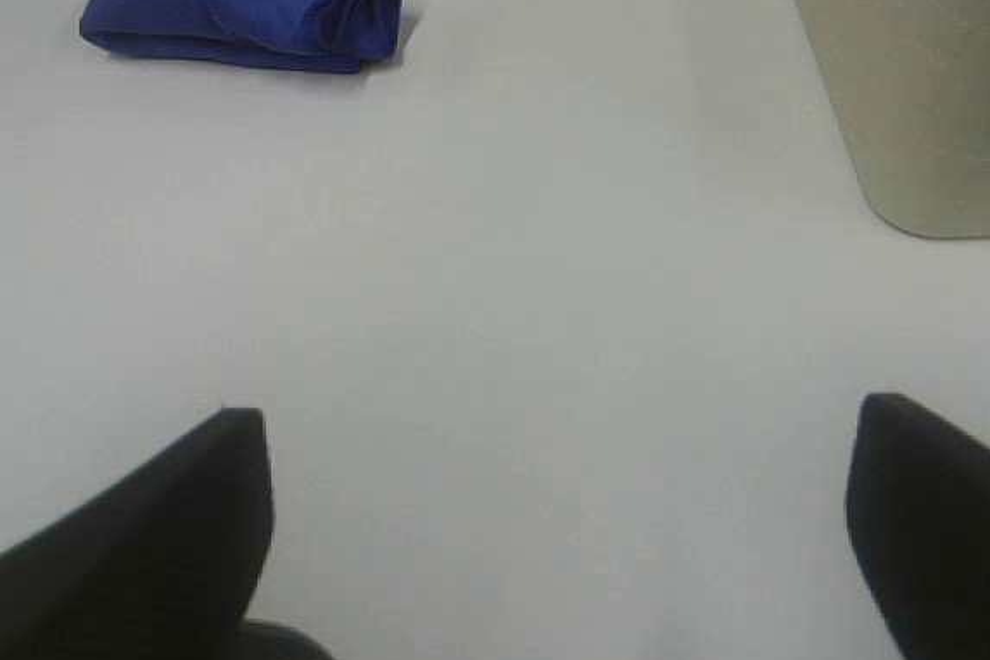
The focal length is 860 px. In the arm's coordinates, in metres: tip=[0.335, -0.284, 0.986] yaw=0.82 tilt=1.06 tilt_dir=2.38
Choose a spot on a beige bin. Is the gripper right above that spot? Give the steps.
Beige bin: at (942, 47)
Going straight down, the gripper lands: below the picture
Gap right in the picture ≈ 0.161 m
Gap up in the picture ≈ 0.227 m
Picture right, in the arm's axes = (cos(yaw), sin(yaw)) = (cos(0.82), sin(0.82)) = (0.682, 0.731)
Picture up, in the arm's axes = (-sin(yaw), cos(yaw)) = (-0.731, 0.682)
Move = gap right × picture right + gap up × picture up = 0.161 × (0.682, 0.731) + 0.227 × (-0.731, 0.682) = (-0.056, 0.273) m
Goal = tip + move = (0.335, -0.284) + (-0.056, 0.273) = (0.279, -0.011) m
Length of the move = √((-0.056)² + 0.273²) = 0.279 m
Lined up (within 0.02 m)? 0.279 ≥ 0.02, so no
